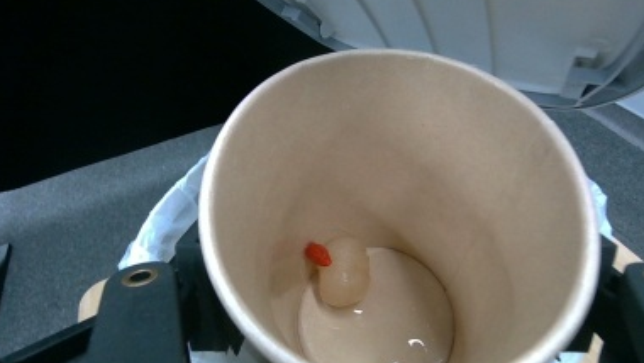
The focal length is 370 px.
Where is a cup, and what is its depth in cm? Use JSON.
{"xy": [394, 170], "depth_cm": 13.8}
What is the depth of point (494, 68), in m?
0.19
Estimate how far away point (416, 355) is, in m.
0.14
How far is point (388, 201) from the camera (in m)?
0.16
